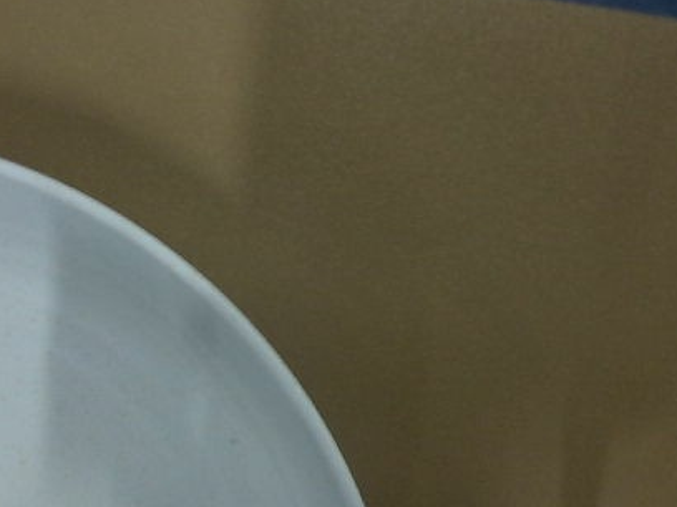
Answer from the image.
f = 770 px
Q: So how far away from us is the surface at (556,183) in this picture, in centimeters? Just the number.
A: 17.5
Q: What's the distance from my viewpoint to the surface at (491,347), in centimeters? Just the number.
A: 17.8
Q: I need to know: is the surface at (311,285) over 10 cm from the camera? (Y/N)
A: Y
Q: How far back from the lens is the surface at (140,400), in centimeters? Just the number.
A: 16.8
